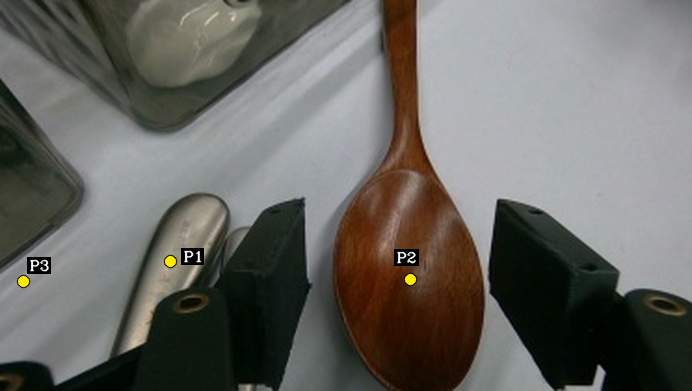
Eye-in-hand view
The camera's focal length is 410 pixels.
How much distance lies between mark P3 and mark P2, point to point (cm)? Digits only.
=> 10.3
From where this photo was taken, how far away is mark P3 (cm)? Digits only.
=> 11.0
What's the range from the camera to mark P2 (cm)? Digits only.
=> 10.6
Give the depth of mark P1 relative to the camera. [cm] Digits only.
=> 11.0
